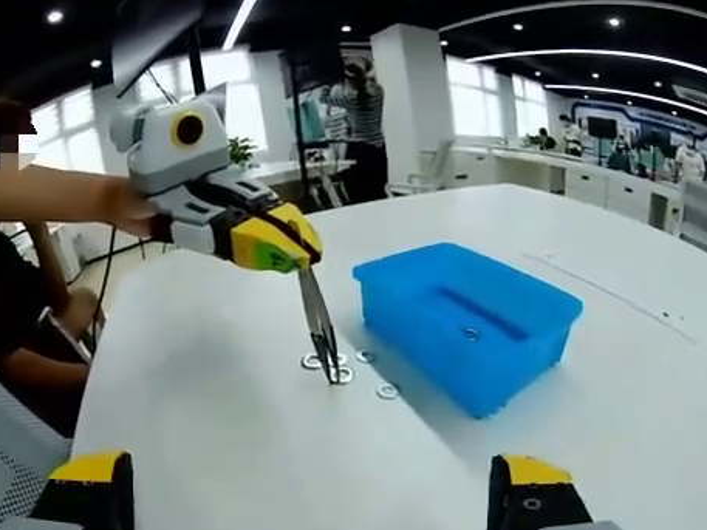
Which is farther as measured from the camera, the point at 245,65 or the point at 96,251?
the point at 245,65

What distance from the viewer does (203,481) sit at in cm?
14.6

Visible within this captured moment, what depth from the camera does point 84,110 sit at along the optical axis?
2.816 m

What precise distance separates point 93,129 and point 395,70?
155.49 inches

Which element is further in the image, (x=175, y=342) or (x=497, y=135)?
(x=497, y=135)

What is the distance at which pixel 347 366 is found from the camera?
0.245 metres

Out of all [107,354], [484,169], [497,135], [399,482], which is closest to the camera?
[399,482]

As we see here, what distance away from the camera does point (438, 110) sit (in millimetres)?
3923

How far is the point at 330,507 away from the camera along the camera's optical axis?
0.441 feet

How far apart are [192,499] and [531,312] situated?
28.8cm

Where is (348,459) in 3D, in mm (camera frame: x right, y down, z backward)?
(0, 112, -164)

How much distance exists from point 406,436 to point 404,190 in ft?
7.086

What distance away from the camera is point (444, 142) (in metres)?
2.185

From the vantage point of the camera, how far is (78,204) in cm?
22.1

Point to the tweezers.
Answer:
(313, 320)

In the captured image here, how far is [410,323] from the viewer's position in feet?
0.760

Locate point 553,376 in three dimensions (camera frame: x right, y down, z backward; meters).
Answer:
(0.159, 0.079, -0.210)

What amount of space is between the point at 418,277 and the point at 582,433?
0.215 meters
